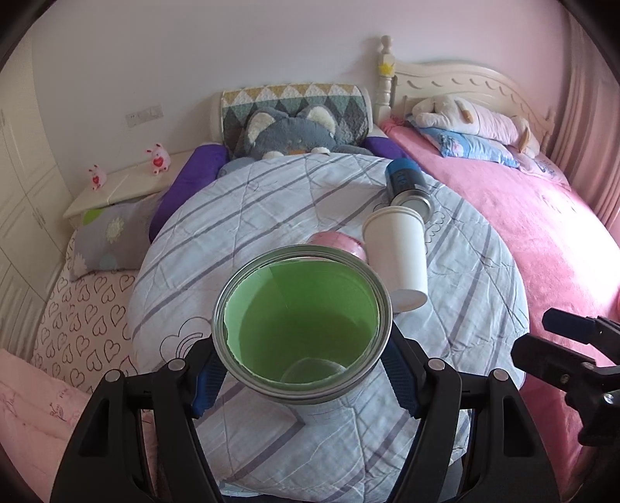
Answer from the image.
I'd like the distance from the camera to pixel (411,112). 104.4 centimetres.
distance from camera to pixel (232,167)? 83.1 centimetres.
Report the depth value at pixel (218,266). 27.2 centimetres.
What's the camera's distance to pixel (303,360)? 12.7 centimetres.
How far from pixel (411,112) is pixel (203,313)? 136.0 centimetres.
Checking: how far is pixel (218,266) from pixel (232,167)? 67.8 centimetres.
